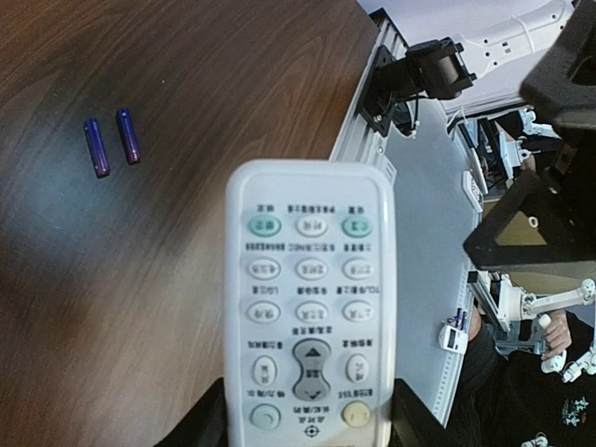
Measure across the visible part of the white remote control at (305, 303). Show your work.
True size ≈ 4.5 cm
Endpoints: (226, 303), (396, 303)
Size in the image = 396 - 226 = 170 px
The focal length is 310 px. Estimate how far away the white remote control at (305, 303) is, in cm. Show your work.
Depth = focal length × true size / size in the image = 310 × 4.5 / 170 = 8.2 cm
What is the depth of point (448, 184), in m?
0.63
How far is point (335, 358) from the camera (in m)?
0.08
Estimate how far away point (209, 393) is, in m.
0.08
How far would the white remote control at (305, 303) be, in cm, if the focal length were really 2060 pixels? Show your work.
Depth = focal length × true size / size in the image = 2060 × 4.5 / 170 = 54.5 cm
